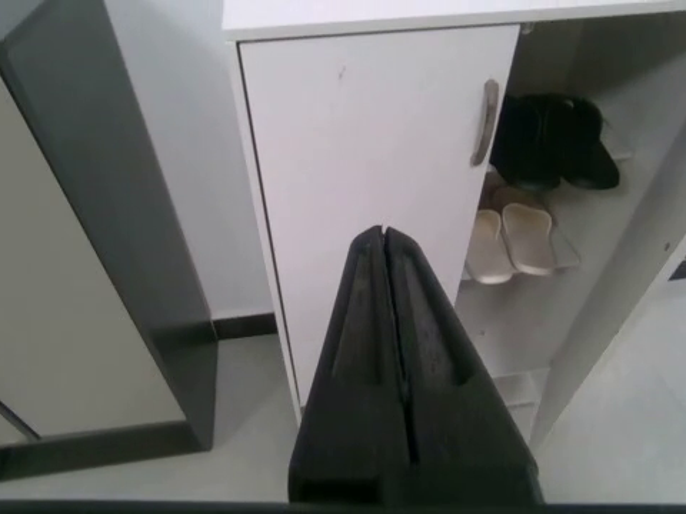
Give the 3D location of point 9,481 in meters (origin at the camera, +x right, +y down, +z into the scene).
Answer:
(-0.662, 0.447, 0.935)

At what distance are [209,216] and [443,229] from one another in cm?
48.5

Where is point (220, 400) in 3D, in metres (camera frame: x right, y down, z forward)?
(-0.271, 0.319, 1.047)

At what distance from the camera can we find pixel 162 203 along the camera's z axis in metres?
0.791

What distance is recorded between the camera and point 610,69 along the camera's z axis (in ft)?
2.217

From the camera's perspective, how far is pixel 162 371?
28.25 inches

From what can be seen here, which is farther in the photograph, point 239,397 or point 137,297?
point 239,397

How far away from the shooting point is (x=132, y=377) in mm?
712

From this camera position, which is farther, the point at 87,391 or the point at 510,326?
the point at 510,326

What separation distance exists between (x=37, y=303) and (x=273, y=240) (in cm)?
30.1

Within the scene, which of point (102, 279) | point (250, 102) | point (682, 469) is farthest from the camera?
point (682, 469)

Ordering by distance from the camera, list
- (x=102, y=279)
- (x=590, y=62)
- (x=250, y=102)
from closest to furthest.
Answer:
(x=250, y=102)
(x=102, y=279)
(x=590, y=62)

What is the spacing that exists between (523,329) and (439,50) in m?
0.707

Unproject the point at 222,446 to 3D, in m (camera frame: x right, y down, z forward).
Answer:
(-0.251, 0.393, 0.978)

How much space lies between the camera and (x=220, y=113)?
0.744 meters

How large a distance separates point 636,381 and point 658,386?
44 millimetres

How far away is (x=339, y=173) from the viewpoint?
1.613 ft

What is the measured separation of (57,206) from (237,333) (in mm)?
716

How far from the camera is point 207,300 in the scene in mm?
1061

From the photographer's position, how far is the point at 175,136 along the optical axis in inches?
30.00

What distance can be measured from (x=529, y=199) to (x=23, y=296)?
79.0 cm

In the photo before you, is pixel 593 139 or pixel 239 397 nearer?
pixel 593 139

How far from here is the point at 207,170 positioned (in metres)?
0.819
